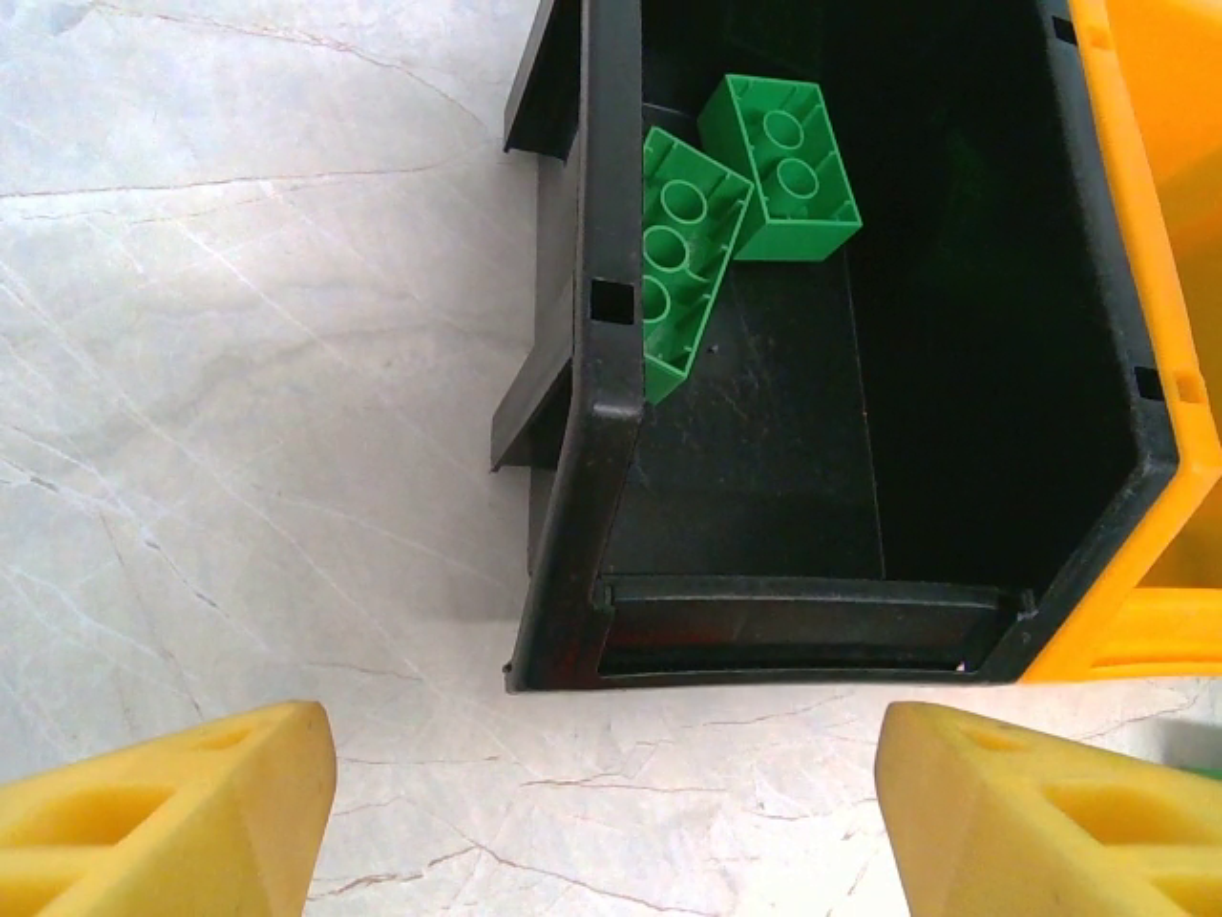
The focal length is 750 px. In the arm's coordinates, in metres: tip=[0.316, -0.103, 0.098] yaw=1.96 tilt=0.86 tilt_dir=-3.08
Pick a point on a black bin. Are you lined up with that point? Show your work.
Black bin: pixel (608, 383)
Spot straight below the gripper: (478, 739)
Gap right in the picture ≈ 0.000 m
Gap up in the picture ≈ 0.048 m
Picture right, in the arm's axes = (cos(yaw), sin(yaw)) = (cos(1.96), sin(1.96)) = (-0.379, 0.925)
Picture up, in the arm's axes = (-sin(yaw), cos(yaw)) = (-0.925, -0.379)
Move = gap right * picture right + gap up * picture up = 0.000 * (-0.379, 0.925) + 0.048 * (-0.925, -0.379) = (-0.044, -0.018) m
Goal = tip + move = (0.316, -0.103) + (-0.044, -0.018) = (0.272, -0.121) m
Distance to move = sqrt((-0.044)^2 + (-0.018)^2) = 0.048 m
Lined up (within 0.02 m)? 0.048 >= 0.02, so no
